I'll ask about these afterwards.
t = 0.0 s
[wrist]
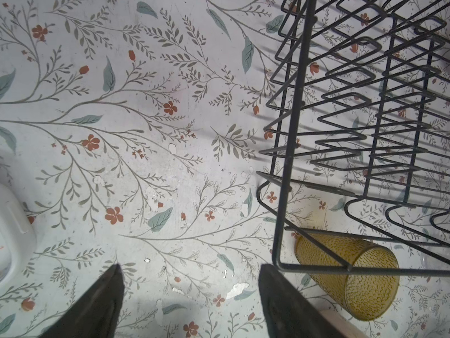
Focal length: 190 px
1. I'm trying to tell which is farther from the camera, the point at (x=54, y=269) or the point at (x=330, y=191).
point at (x=330, y=191)
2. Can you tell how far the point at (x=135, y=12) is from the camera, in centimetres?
17.9
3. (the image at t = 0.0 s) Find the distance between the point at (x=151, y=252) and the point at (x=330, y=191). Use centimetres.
24.4
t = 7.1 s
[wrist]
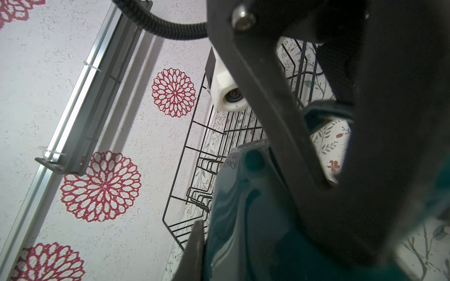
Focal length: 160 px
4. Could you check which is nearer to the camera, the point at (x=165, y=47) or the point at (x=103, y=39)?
point at (x=103, y=39)
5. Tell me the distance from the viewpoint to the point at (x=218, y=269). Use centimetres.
5.8
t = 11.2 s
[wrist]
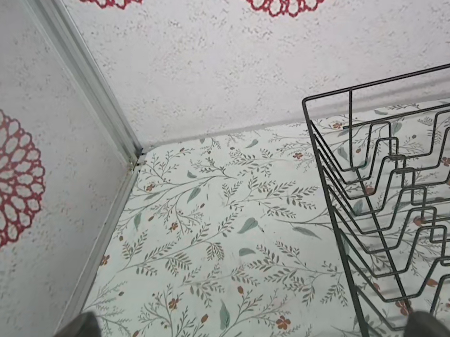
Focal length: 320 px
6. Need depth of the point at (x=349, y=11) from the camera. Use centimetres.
45.9
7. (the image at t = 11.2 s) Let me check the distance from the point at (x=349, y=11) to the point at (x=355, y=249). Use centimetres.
32.9
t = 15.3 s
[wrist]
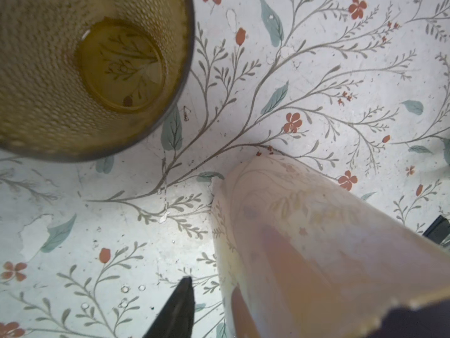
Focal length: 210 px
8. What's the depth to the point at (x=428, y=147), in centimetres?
17.6
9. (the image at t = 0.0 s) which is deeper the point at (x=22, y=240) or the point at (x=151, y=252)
point at (x=151, y=252)
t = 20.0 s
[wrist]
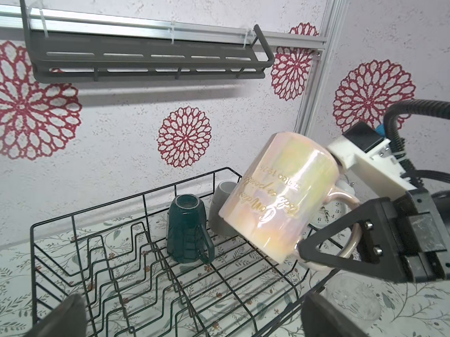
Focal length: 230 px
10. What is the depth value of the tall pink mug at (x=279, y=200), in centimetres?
20.3
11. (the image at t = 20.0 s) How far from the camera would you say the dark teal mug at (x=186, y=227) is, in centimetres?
41.7
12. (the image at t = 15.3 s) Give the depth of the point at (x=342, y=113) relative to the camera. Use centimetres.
15.6
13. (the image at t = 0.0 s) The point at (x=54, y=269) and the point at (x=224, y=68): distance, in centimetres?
27.0
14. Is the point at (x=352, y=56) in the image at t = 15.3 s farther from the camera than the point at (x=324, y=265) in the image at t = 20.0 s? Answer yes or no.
no
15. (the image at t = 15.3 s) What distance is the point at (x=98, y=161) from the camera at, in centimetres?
13.6
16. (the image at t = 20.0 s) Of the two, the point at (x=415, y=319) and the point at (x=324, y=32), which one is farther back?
point at (x=324, y=32)
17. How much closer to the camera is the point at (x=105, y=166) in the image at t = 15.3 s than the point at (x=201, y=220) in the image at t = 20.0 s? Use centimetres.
28.4
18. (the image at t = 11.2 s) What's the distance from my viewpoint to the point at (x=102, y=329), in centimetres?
41.8
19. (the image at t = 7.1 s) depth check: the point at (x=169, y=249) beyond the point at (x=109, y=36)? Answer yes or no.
yes
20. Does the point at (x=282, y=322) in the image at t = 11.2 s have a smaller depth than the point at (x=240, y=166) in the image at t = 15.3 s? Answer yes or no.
no
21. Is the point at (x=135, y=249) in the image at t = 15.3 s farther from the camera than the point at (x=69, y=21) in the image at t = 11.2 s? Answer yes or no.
no
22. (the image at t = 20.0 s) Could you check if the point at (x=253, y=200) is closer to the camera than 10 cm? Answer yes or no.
no
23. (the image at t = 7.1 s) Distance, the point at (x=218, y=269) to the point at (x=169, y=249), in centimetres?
63.2
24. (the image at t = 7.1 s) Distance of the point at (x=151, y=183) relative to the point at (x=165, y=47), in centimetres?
44.1
